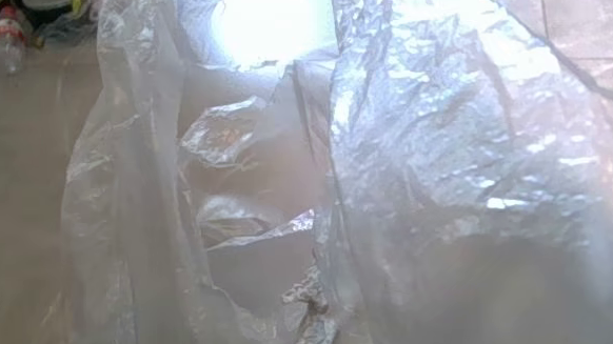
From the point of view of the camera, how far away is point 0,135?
4.250 feet

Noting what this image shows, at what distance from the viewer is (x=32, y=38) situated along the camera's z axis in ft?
4.95

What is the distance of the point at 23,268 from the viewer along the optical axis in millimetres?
1030

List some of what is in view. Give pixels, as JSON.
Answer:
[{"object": "trash bag", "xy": [490, 166]}]

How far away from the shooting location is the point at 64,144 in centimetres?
124.1

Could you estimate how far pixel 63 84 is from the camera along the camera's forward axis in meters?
1.39
